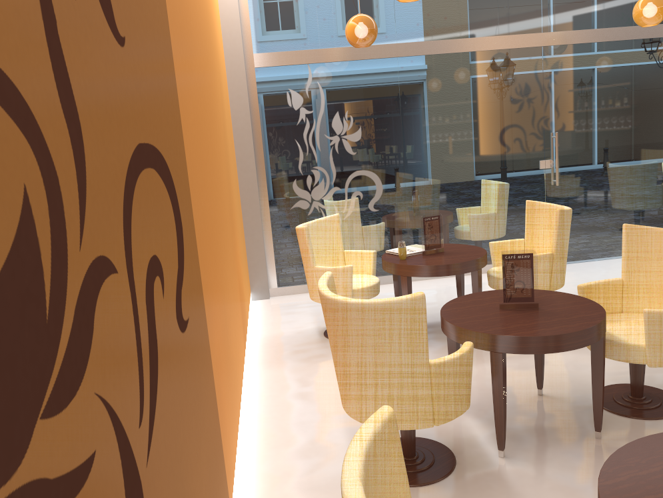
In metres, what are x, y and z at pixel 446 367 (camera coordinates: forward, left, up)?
(2.70, -0.53, -0.54)

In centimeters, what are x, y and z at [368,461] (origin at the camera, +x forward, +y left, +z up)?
(137, -9, -49)

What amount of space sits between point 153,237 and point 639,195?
682cm

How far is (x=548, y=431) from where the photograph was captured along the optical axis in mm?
3306

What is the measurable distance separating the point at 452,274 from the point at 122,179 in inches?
141

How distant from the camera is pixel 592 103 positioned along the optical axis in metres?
6.71

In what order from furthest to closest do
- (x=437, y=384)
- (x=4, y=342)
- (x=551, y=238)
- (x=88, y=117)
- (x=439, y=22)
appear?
(x=439, y=22), (x=551, y=238), (x=437, y=384), (x=88, y=117), (x=4, y=342)

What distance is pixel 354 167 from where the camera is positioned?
654cm

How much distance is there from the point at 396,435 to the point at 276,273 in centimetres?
521

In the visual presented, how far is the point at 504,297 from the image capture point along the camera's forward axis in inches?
130

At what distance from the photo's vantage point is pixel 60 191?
894mm

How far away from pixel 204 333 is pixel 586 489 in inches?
75.1

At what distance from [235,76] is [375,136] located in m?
1.63

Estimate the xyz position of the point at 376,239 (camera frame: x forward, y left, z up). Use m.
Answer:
(6.71, -0.51, 0.11)

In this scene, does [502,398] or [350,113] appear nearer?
[502,398]

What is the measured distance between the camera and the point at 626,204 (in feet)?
22.9

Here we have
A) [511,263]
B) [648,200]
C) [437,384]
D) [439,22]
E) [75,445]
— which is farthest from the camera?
[648,200]

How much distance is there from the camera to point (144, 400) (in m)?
1.28

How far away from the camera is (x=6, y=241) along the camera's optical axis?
0.70 meters

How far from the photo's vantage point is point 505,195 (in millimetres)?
6787

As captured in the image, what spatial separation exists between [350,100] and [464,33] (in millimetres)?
1439

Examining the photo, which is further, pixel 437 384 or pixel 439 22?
pixel 439 22
